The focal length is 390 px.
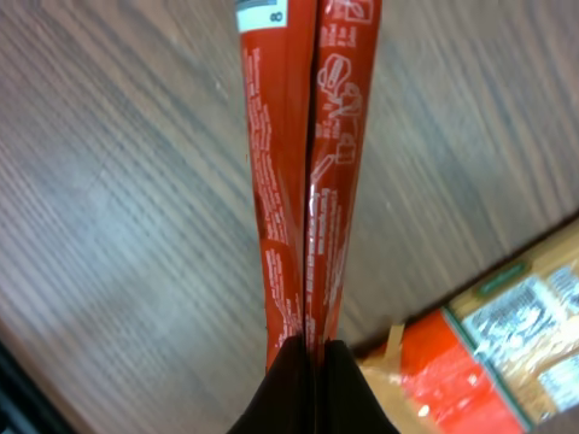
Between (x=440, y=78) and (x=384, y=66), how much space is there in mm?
30

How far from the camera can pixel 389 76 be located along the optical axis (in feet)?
0.654

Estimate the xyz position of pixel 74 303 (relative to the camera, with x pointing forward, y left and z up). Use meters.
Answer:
(0.254, 0.133, -0.054)

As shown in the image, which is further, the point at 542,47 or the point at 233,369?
the point at 233,369

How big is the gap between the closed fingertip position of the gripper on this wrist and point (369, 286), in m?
0.136

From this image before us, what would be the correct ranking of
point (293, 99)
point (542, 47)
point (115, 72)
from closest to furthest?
point (293, 99) → point (542, 47) → point (115, 72)

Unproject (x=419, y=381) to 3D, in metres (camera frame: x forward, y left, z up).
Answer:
(0.201, -0.069, -0.087)

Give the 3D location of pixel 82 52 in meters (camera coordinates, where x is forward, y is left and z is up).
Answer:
(0.220, 0.111, 0.089)

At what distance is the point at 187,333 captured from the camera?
247 millimetres

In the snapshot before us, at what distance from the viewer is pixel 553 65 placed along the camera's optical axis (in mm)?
187

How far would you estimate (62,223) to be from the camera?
9.58 inches

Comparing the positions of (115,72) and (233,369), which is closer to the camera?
(115,72)

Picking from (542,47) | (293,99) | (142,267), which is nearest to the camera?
(293,99)

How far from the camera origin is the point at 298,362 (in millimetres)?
79

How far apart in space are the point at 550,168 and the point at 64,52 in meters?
0.270

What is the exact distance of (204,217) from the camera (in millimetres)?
230

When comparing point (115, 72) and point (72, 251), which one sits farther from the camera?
point (72, 251)

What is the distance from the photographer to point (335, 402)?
0.208 feet

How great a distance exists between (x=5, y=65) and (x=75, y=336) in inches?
6.47

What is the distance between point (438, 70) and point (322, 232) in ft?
0.510

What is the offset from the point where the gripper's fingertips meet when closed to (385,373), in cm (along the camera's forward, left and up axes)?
(11.4, -4.5, -5.0)

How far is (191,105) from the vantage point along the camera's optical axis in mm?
217

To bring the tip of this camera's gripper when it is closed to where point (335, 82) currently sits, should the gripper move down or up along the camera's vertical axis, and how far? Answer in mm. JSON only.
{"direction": "up", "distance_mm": 60}

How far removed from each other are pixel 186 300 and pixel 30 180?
11.5cm

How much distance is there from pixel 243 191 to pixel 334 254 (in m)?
0.146

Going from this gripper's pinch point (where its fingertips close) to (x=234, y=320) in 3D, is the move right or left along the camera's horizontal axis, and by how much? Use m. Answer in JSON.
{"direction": "left", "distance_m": 0.040}

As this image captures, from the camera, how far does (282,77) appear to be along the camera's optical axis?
75 millimetres
